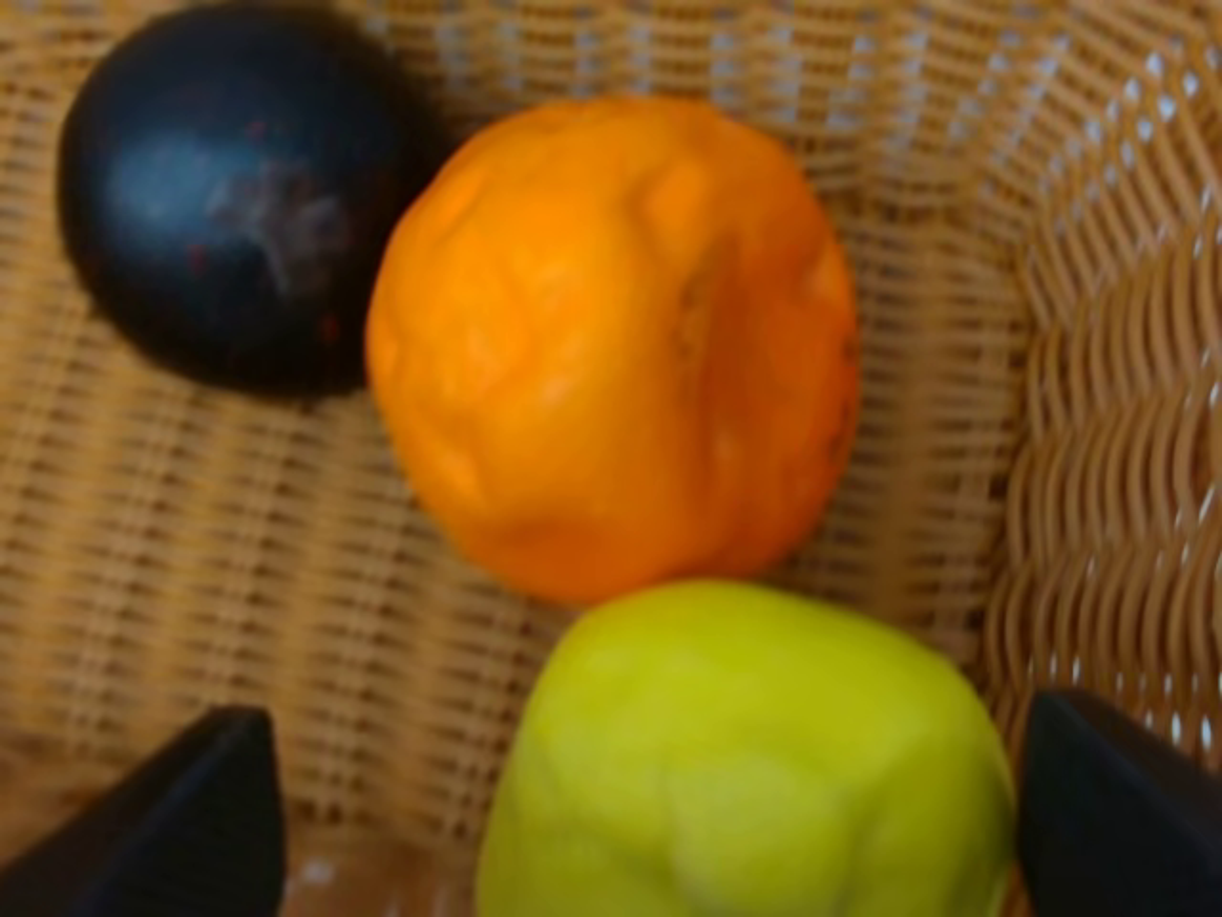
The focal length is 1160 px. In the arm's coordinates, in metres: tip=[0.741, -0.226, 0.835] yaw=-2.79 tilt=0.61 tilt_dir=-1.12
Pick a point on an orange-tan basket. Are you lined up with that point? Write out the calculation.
Orange-tan basket: at (167, 478)
Going straight down, the gripper lands at: (643, 729)
Error right in the image ≈ -0.091 m
Error up in the image ≈ 0.047 m
Image right, in the arm's axes = (cos(yaw), sin(yaw)) = (cos(-2.79), sin(-2.79)) = (-0.939, -0.344)
Image up, in the arm's axes = (-sin(yaw), cos(yaw)) = (0.344, -0.939)
Move = error right · image right + error up · image up = -0.091 · (-0.939, -0.344) + 0.047 · (0.344, -0.939) = (0.102, -0.013) m
Goal = tip + move = (0.741, -0.226) + (0.102, -0.013) = (0.843, -0.239) m
Length of the move = √(0.102² + (-0.013)²) = 0.103 m
Lined up (within 0.02 m)? 0.103 ≥ 0.02, so no
